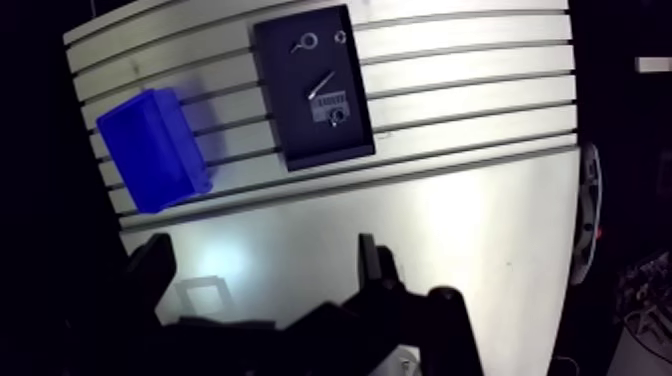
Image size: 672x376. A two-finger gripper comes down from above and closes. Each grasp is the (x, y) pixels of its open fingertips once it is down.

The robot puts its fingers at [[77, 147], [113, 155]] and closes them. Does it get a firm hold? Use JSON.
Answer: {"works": false, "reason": "misses"}

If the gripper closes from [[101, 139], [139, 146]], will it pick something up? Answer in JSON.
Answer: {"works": true}

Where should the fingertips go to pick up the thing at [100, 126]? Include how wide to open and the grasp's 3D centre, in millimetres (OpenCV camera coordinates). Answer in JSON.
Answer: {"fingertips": [[163, 134], [188, 117]], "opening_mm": 45, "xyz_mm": [-212, -98, 485]}

